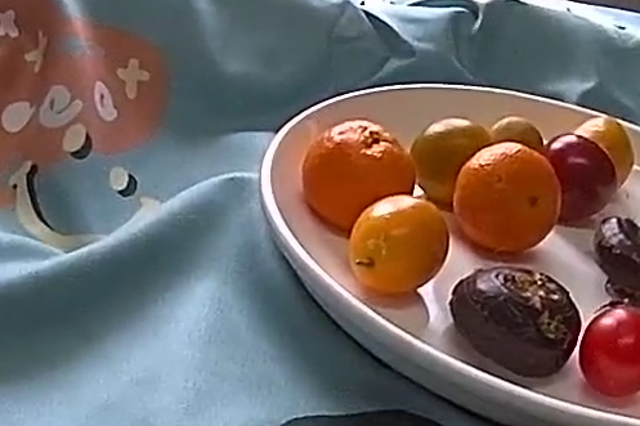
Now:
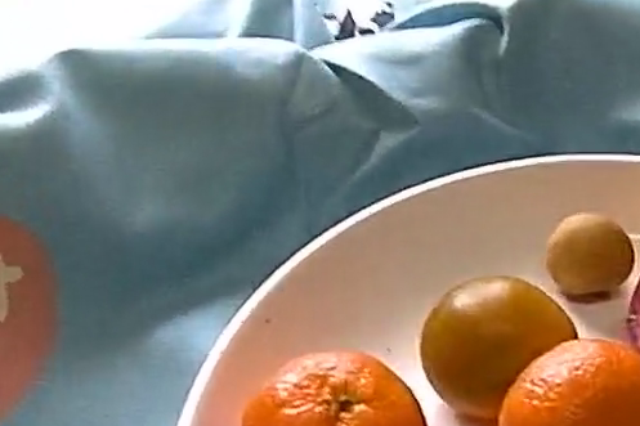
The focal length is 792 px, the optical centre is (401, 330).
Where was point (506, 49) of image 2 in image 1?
[478, 29]
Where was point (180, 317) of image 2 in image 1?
[245, 132]
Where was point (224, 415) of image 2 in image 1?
[292, 153]
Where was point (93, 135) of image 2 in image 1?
[208, 10]
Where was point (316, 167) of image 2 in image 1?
[344, 69]
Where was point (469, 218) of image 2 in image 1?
[442, 108]
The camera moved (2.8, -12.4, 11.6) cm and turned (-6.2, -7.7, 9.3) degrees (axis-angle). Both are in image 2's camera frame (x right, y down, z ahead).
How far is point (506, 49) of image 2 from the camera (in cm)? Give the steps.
Same point in image 1: (478, 29)
Lens distortion: too large to triangulate
Depth by eye ≈ 29.4 cm
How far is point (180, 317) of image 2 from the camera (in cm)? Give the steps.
Same point in image 1: (245, 132)
Lens distortion: too large to triangulate
Depth by eye ≈ 25.5 cm
